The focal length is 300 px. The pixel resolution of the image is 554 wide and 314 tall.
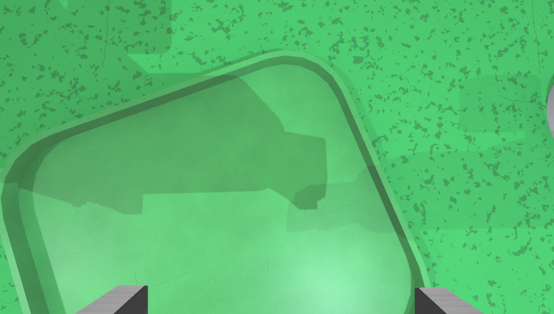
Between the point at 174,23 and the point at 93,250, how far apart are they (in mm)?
175

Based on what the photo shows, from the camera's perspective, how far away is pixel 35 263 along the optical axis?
0.199m

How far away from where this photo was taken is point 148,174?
0.211 meters

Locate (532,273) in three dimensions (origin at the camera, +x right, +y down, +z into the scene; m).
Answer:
(0.191, 0.086, 0.222)

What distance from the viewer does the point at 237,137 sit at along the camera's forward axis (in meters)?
0.219

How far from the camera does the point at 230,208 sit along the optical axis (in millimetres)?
212

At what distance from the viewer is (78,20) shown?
0.227 meters

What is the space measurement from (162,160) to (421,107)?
0.201 metres

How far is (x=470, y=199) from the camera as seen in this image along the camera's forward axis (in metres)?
0.226

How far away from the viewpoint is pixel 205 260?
206mm

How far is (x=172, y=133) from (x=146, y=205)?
53mm

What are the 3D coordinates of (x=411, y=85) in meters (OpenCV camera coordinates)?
(0.107, -0.057, 0.236)

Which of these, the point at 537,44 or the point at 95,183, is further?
the point at 537,44

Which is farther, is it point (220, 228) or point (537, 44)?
point (537, 44)

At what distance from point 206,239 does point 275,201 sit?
55 mm

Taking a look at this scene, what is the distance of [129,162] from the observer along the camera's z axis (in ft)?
0.695

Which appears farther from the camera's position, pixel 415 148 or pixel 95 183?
pixel 415 148

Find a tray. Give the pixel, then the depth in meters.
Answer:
[213,201], 0.212 meters
